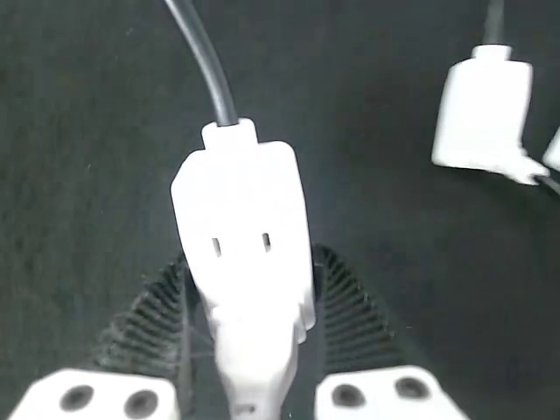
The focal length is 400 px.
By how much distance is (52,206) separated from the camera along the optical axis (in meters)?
0.199

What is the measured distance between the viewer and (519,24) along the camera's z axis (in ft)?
0.633

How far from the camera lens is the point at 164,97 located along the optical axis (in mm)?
191

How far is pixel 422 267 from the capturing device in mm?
204

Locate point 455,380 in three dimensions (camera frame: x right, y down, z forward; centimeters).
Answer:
(9.6, 9.4, 21.4)

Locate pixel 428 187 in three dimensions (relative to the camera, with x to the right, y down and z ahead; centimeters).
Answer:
(7.6, -0.8, 19.7)

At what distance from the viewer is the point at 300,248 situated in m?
0.105

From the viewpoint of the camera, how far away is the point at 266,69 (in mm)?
188

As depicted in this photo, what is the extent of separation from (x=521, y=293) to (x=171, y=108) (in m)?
0.200

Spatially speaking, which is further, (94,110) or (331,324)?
(94,110)

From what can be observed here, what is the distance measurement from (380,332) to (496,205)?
0.460ft

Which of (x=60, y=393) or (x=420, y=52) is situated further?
(x=420, y=52)

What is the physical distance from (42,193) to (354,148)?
0.511 feet

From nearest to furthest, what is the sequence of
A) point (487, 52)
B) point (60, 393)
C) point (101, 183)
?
point (60, 393) → point (487, 52) → point (101, 183)

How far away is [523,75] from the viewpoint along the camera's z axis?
168 millimetres

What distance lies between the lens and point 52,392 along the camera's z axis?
0.241 feet

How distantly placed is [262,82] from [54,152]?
10.7cm

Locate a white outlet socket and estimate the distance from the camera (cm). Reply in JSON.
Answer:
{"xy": [239, 219], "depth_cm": 10.3}
